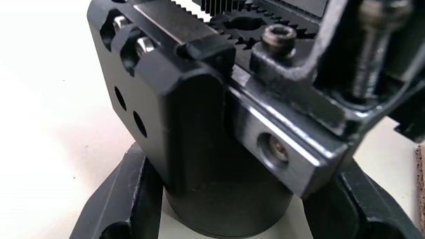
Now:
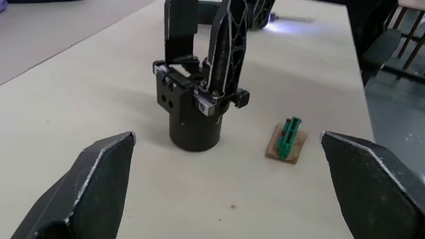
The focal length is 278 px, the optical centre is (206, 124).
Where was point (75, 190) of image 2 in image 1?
on the gripper
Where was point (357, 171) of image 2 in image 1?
on the gripper
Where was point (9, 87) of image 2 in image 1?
out of view
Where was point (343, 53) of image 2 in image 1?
out of view
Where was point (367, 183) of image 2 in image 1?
on the gripper
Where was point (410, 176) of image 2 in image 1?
on the gripper
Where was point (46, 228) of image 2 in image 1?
on the gripper
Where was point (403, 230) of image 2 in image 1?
on the gripper
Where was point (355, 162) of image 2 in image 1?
on the gripper
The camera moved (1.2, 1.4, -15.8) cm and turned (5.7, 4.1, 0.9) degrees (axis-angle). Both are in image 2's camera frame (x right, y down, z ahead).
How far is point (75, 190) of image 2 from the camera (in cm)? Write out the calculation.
In image 1: it moves with the camera, so can't triangulate
Depth by eye: about 6.3 cm
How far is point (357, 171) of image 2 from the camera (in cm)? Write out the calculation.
In image 1: it moves with the camera, so can't triangulate
Depth by eye: about 7.8 cm
